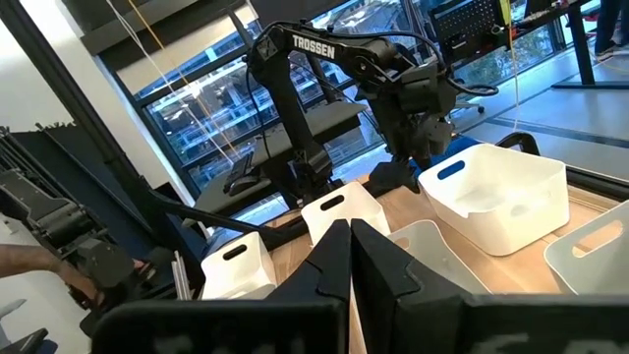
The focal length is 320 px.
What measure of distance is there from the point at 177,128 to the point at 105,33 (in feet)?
3.58

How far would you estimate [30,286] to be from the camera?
2.19 metres

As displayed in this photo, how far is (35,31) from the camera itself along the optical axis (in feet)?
1.97

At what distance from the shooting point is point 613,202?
41.8 centimetres

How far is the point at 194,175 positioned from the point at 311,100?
5.272 ft

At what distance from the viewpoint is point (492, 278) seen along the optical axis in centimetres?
40.4

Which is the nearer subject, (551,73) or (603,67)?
(603,67)

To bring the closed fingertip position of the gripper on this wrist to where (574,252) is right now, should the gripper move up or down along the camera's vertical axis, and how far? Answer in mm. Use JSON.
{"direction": "down", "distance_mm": 65}

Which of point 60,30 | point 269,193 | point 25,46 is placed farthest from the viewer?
point 60,30

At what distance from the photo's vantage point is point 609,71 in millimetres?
2788

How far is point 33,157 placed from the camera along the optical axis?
89.55 inches

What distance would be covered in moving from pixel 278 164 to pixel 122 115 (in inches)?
111.26

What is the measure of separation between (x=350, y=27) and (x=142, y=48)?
216.0cm

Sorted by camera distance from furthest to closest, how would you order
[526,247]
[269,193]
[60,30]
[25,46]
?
[60,30] > [269,193] > [25,46] > [526,247]

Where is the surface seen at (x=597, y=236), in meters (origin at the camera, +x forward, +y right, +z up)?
(0.356, 0.313, -0.068)

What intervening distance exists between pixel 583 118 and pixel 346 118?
2.25 metres

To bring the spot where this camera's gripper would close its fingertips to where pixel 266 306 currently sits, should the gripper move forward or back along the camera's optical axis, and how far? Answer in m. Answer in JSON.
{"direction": "back", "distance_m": 0.075}

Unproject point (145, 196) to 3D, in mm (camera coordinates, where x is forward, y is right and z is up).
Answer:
(696, -385, -43)

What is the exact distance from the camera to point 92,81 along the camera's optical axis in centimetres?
304.3

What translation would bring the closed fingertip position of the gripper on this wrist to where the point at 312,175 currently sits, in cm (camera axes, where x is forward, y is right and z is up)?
(62.7, -3.0, 2.1)

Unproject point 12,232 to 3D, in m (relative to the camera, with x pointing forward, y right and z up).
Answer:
(2.266, -2.226, -0.405)

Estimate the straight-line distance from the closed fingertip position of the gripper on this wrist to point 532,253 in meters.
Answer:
0.41

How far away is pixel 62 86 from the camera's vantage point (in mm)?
617

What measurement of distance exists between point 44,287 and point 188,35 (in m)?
2.51

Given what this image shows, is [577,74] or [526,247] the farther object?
[577,74]

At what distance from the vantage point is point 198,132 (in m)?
3.50

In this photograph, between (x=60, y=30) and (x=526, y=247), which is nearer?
(x=526, y=247)
